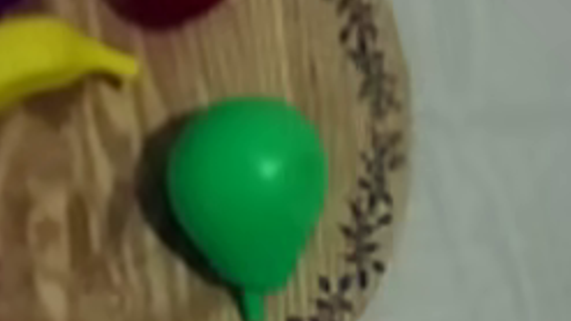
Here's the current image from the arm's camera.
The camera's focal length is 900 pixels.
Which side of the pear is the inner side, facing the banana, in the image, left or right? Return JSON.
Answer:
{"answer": "left"}
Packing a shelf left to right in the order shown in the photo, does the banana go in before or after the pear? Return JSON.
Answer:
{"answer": "before"}
